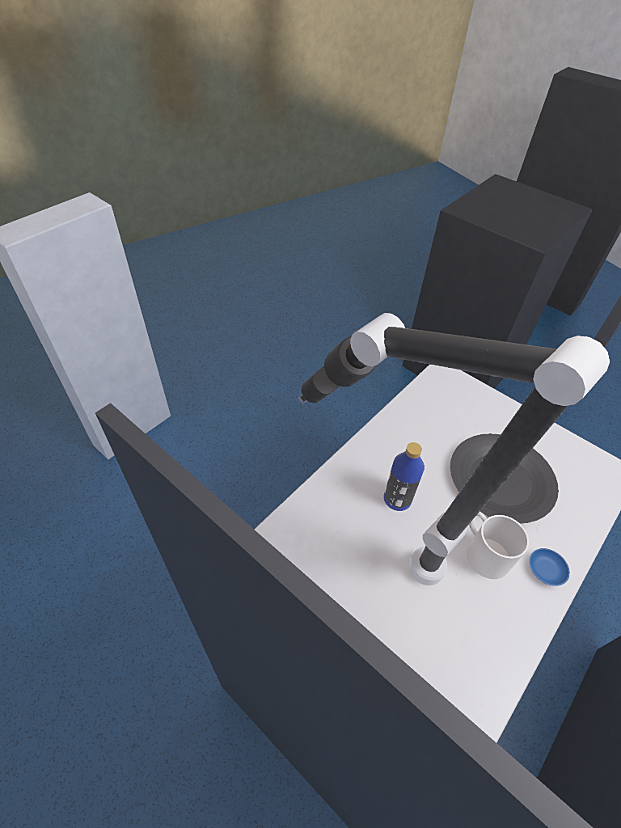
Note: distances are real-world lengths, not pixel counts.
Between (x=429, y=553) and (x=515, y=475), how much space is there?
0.37 metres

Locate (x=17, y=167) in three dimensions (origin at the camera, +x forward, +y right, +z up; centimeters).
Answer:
(261.6, -154.6, 129.8)

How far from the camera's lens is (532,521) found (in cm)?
106.8

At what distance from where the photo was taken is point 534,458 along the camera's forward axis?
3.877 ft

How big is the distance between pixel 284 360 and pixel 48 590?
4.761 feet

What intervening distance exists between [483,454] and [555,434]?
0.21 metres

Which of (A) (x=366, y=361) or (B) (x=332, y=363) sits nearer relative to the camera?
(A) (x=366, y=361)

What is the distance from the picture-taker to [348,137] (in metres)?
3.56

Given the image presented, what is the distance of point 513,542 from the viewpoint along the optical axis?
1.00m

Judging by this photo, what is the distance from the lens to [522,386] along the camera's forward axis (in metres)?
2.51

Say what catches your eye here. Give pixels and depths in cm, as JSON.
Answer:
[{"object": "bottle", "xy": [404, 478], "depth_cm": 99.7}]

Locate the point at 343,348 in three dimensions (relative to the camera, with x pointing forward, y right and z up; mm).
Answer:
(756, 50, 99)

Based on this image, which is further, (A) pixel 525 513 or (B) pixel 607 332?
(B) pixel 607 332

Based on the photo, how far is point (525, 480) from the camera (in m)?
1.15

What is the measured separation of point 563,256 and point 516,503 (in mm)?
1358

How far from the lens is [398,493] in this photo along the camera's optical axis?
104.5 cm

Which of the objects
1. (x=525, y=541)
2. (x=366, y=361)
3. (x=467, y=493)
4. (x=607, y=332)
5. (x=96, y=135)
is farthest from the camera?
(x=96, y=135)

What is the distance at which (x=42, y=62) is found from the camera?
2.38 m
